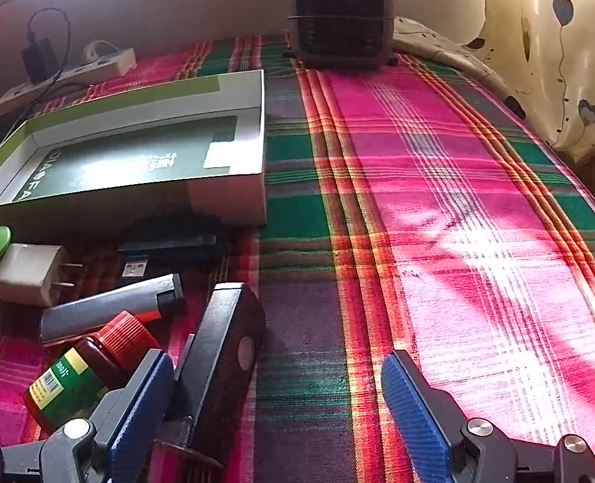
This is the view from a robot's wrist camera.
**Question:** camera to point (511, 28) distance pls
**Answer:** Somewhere near 41.7 cm.

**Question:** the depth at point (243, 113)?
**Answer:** 28.3 cm or so.

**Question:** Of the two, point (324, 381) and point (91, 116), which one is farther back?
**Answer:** Farther: point (91, 116)

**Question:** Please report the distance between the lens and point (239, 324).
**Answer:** Around 13.1 cm.

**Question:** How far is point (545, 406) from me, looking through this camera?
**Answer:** Looks like 11.5 cm.

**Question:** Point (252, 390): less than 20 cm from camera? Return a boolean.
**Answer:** True

